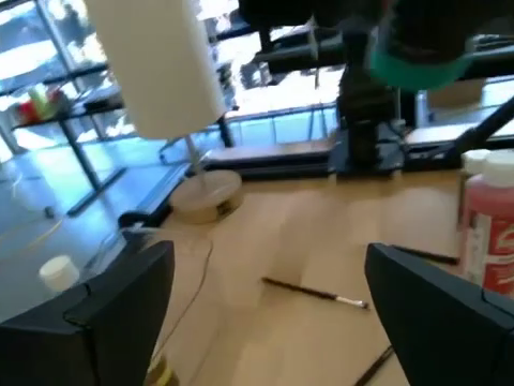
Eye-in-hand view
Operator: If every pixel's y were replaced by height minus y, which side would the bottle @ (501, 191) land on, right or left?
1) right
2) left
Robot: 1
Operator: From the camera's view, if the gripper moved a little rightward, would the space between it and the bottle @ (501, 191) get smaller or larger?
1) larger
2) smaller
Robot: 2
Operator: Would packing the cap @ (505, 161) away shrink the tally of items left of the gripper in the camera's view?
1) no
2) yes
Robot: 1
